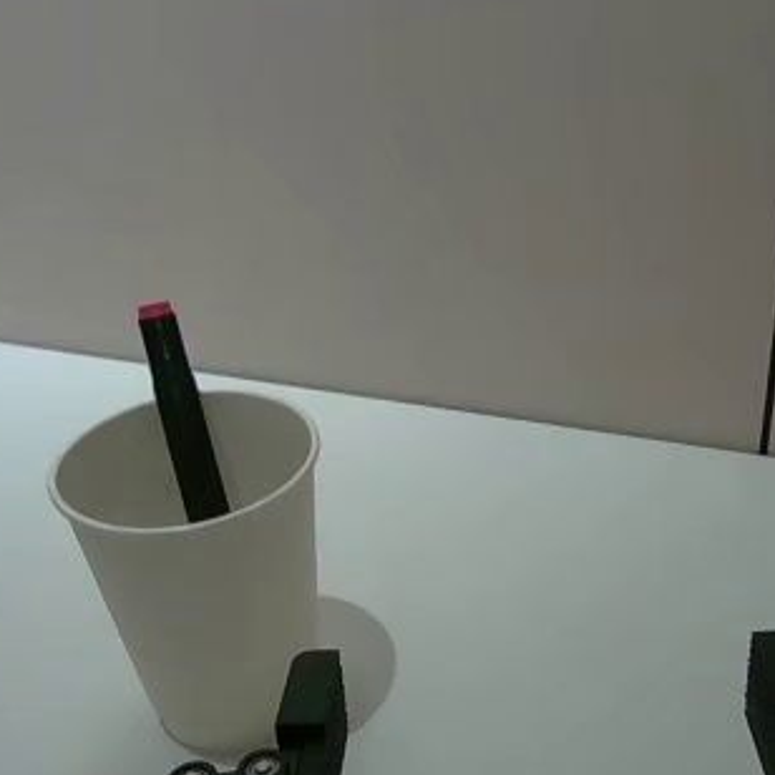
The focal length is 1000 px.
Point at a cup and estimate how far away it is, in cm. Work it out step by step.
Pixel: (197, 582)
Endpoints: (112, 618), (315, 519)
Size in pixels = √((315 − 112)² + (618 − 519)²) = 226 px
Actual size ≈ 7.5 cm
Depth = focal length × actual size ÷ size in pixels = 1000 × 7.5 ÷ 226 = 33.2 cm
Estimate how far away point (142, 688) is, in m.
0.40
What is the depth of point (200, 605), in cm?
31.8
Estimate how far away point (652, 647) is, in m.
0.41
